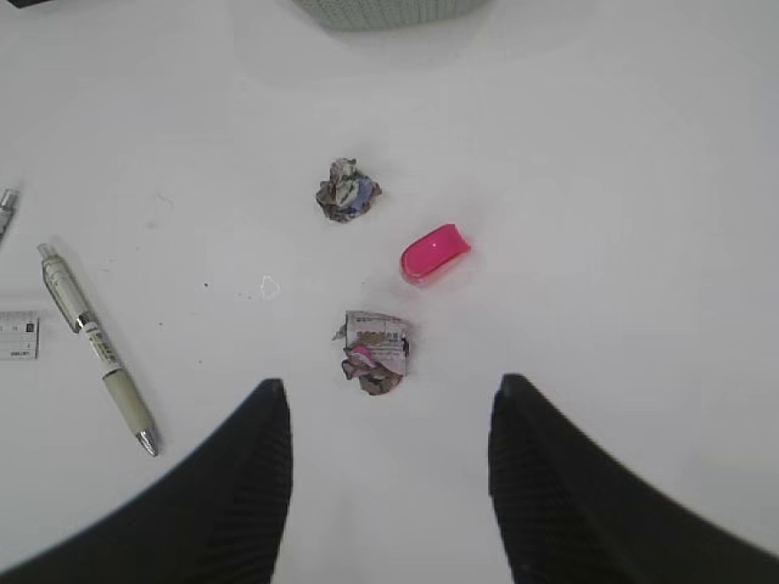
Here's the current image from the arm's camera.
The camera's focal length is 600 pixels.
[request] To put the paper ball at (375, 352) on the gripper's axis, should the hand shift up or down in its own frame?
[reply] down
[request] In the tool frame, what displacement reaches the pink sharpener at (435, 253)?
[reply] 29 millimeters right, 48 millimeters down and 188 millimeters forward
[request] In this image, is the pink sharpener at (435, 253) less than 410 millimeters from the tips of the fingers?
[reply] yes
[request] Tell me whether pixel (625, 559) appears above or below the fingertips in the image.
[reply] below
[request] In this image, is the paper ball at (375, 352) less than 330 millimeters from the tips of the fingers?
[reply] yes
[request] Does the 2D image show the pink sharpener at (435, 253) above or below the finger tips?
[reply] above
